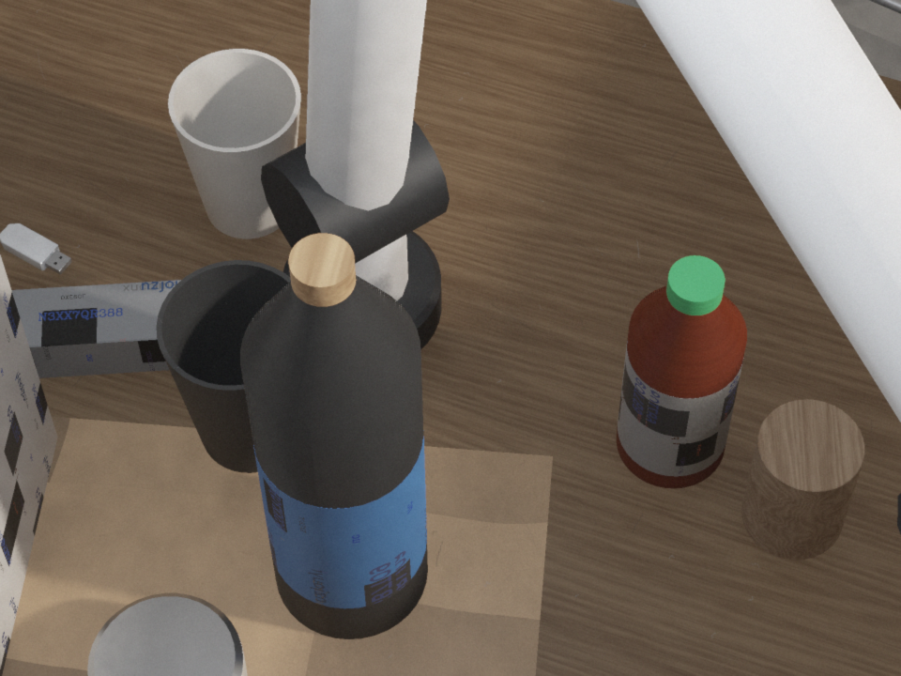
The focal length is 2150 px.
I'm trying to figure out if the plug at pixel x=34, y=248 or the bottle at pixel x=339, y=444 is closer to the camera. Which? bottle
Distance from camera to the cup at pixel x=236, y=117: does it exceed 0.9 m? Yes.
Need the farther of pixel x=654, y=293 and pixel x=883, y=269 from the camera. pixel x=654, y=293
